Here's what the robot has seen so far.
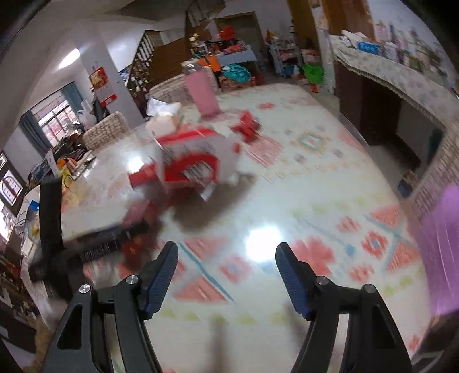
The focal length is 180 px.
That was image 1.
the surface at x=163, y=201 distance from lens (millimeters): 292
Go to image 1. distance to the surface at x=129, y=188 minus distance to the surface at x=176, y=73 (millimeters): -2475
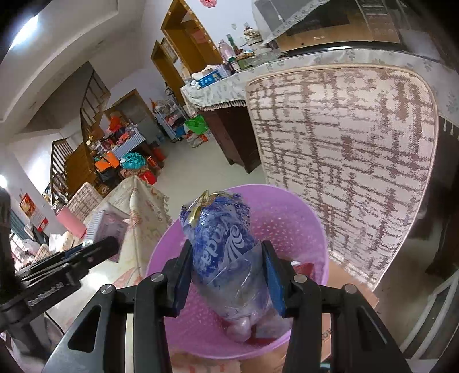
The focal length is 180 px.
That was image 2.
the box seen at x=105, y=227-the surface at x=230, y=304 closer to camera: surface at x=230, y=304
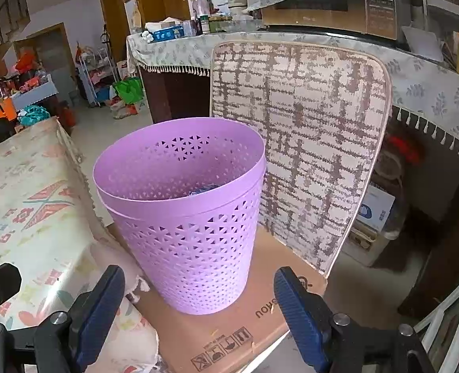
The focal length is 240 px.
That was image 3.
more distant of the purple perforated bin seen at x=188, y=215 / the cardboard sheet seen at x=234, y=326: cardboard sheet
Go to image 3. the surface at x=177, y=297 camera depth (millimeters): 320
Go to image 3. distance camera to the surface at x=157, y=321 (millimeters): 346
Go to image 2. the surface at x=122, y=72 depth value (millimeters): 3149
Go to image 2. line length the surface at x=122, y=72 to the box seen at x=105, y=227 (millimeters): 5216
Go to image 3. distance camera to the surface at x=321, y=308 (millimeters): 81
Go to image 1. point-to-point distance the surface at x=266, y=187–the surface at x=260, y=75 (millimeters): 3185
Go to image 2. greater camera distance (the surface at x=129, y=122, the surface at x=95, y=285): surface at x=129, y=122
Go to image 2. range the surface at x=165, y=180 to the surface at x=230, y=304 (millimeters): 2630
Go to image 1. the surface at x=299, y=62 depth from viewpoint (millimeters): 2622
